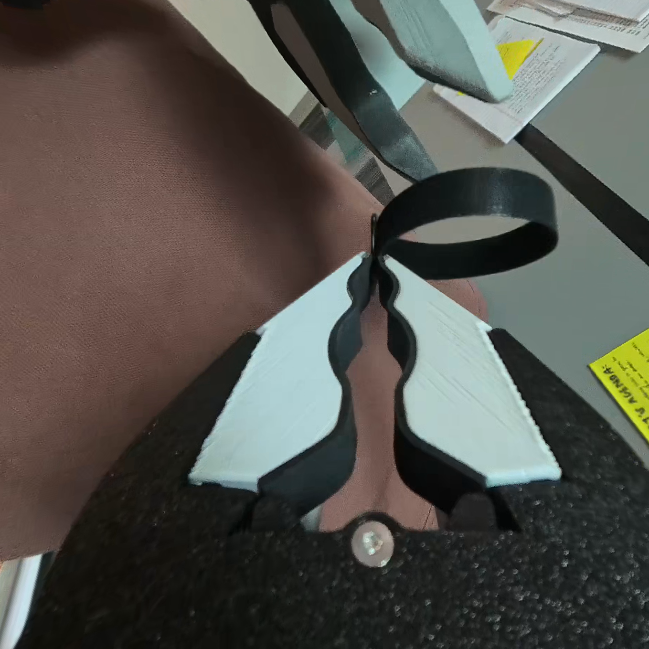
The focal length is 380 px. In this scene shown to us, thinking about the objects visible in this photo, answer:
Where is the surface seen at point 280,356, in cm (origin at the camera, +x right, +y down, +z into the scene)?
(-0.9, 0.7, 9.1)

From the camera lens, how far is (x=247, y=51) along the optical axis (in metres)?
2.363

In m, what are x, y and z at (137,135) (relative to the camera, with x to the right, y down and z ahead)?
(-0.076, -0.081, 0.169)

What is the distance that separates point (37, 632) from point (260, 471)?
0.030 metres

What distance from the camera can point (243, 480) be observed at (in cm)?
6.8

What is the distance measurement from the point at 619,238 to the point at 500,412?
1.062 feet

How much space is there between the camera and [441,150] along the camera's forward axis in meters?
0.489

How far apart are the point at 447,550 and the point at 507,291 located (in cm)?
35.6

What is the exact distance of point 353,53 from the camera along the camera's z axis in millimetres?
138

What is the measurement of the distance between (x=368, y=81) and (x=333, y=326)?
10.3cm

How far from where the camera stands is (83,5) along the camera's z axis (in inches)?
6.49

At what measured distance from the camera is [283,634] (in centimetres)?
4.7

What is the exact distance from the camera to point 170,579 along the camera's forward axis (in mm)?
54

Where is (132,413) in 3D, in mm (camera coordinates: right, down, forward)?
(-72, 33, 166)

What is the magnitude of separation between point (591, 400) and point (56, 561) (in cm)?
33.0

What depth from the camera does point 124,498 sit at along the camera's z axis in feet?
0.223

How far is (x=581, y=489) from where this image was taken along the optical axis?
5.9cm
